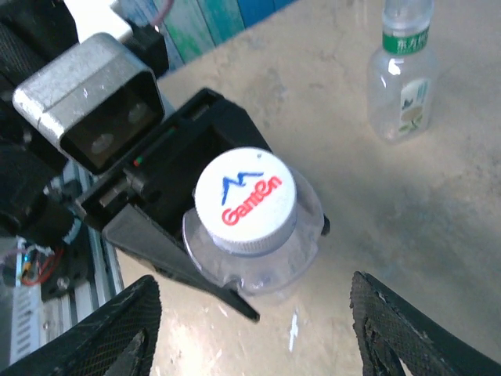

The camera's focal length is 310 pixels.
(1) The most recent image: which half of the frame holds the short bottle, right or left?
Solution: right
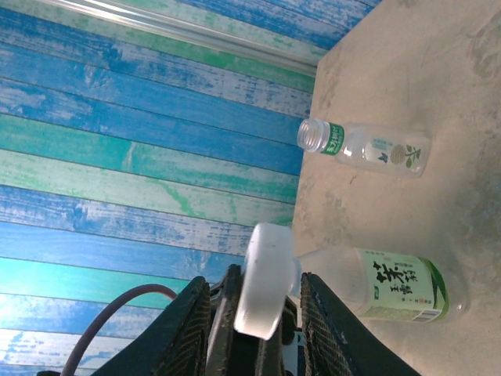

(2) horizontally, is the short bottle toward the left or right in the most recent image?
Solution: right
